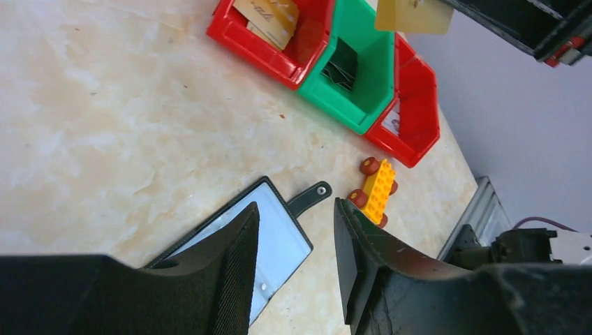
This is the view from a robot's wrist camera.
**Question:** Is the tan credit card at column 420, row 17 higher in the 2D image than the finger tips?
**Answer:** Yes.

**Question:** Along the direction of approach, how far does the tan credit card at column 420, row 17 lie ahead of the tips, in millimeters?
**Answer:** Around 143 mm forward.

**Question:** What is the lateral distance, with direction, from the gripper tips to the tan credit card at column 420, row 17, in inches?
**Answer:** 3.4 in to the right.

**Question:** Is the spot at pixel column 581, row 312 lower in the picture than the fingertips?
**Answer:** Yes.

